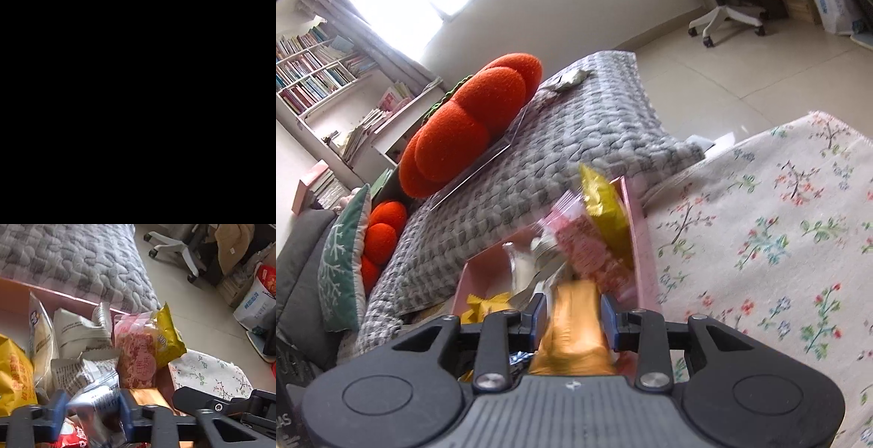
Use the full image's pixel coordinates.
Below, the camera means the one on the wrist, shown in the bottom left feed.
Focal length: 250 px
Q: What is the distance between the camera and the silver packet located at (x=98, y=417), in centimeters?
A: 12.4cm
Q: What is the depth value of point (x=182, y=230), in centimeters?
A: 194.8cm
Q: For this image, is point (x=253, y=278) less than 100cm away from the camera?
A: no
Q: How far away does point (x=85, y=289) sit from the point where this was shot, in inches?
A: 11.5in
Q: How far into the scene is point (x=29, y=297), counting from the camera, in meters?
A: 0.234m
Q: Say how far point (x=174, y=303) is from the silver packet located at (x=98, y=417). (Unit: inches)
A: 49.2in
